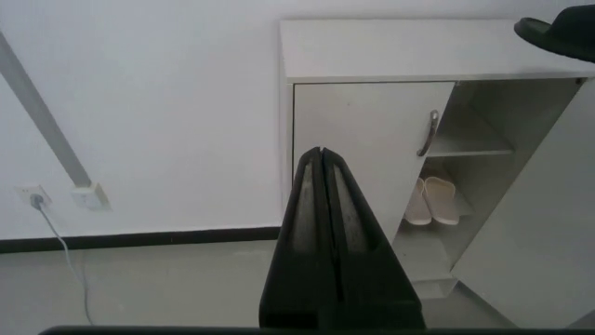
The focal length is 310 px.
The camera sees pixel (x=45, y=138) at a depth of 845 millimetres.
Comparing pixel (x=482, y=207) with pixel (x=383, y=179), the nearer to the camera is pixel (x=383, y=179).
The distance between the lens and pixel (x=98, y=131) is 878 millimetres.
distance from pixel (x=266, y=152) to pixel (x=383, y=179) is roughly 441 millimetres
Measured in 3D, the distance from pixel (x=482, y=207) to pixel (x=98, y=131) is 1136 millimetres.
